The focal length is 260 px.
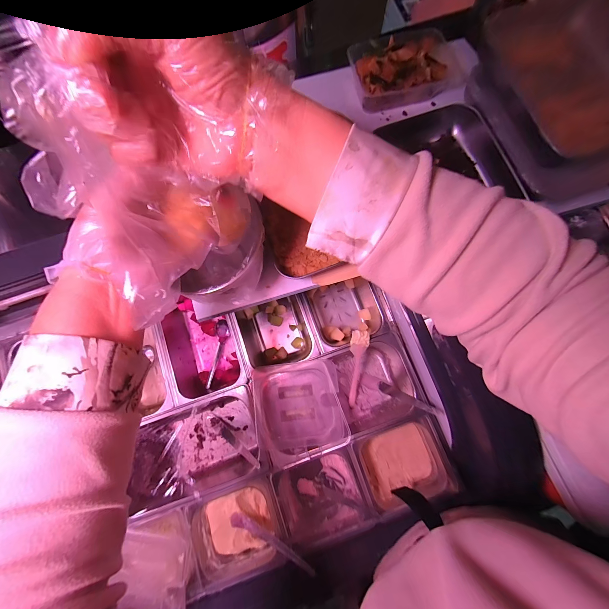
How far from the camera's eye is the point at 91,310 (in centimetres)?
19.3

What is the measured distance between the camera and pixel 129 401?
0.656 feet

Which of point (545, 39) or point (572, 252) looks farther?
point (545, 39)

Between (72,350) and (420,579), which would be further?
(420,579)

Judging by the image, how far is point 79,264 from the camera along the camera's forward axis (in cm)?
19.2

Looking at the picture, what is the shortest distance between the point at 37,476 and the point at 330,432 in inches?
17.81

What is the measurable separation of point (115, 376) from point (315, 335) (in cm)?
40.6

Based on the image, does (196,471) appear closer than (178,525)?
No

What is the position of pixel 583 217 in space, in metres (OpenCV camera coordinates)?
(0.479, -0.150, 0.439)

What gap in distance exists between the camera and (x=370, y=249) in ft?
0.583

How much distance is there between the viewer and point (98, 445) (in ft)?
0.558

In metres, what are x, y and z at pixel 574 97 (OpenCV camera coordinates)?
(0.374, -0.286, 0.354)

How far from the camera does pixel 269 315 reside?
2.159 feet

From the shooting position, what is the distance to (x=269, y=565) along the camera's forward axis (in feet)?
1.592

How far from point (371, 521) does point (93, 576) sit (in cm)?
49.0

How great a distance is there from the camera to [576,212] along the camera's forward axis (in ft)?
1.439

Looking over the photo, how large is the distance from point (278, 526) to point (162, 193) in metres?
0.592

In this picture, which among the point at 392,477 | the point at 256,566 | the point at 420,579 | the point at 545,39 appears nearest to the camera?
the point at 420,579

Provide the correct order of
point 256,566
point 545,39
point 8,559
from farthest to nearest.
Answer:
1. point 256,566
2. point 545,39
3. point 8,559

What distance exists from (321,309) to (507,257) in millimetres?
502

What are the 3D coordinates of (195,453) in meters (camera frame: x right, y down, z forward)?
(-0.259, 0.353, 0.607)

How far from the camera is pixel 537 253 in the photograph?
6.14 inches

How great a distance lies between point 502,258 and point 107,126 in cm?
23.5
